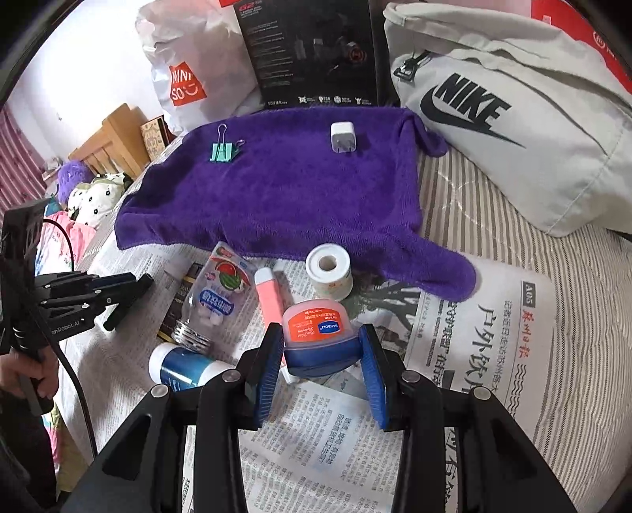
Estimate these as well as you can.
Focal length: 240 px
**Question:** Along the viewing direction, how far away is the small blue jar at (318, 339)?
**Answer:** Approximately 0.103 metres.

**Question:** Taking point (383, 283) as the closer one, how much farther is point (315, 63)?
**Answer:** Roughly 0.100 metres farther from the camera.

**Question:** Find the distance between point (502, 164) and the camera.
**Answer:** Roughly 0.170 metres.

